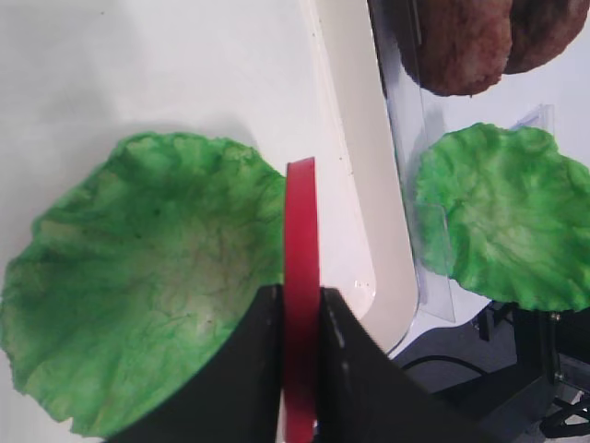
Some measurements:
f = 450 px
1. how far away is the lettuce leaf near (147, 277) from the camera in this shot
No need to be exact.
I'd estimate 16 centimeters.
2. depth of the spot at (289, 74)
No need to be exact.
About 21 centimeters from the camera.
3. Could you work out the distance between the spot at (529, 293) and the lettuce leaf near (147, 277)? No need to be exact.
Roughly 22 centimeters.
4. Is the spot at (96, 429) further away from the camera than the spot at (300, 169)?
yep
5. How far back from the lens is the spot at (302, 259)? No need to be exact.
Looks like 11 centimeters.
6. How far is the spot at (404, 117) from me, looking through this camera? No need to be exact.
I'd say 25 centimeters.
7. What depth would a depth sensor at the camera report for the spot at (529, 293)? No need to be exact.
Somewhere near 27 centimeters.
